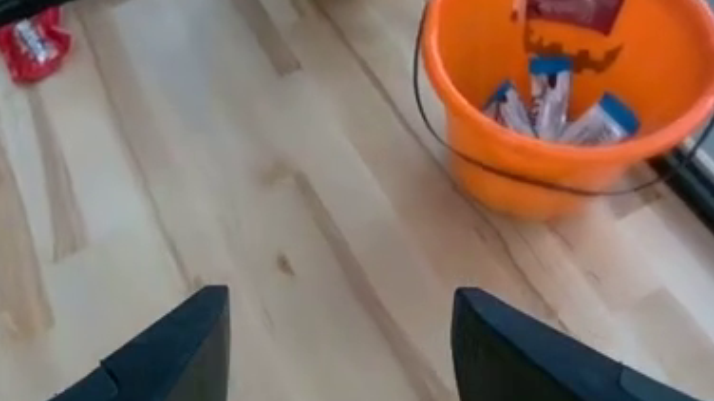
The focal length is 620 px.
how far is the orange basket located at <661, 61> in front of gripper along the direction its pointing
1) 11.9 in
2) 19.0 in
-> 1
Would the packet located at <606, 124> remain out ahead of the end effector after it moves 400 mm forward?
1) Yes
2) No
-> 2
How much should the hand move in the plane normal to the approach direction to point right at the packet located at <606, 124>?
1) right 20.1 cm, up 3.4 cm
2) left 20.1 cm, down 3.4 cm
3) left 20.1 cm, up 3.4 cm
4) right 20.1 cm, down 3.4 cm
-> 4
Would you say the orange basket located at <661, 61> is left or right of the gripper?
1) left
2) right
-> 2
